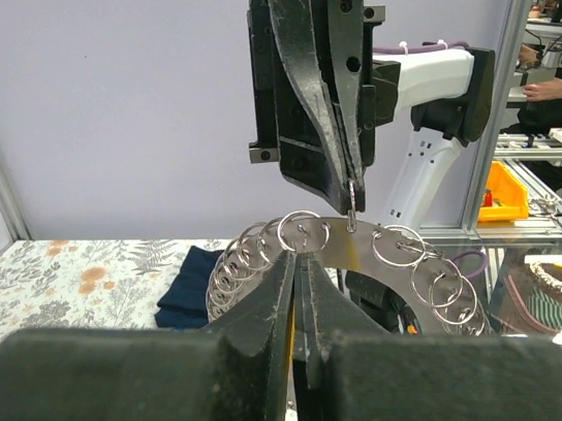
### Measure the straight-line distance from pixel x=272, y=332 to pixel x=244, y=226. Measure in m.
0.855 m

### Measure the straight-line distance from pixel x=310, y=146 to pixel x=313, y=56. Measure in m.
0.046 m

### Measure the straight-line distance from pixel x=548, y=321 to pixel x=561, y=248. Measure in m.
0.257 m

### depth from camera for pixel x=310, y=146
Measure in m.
0.216 m

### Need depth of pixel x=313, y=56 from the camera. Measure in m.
0.206 m

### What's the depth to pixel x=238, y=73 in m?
0.758 m

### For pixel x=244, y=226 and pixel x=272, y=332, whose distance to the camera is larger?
pixel x=244, y=226

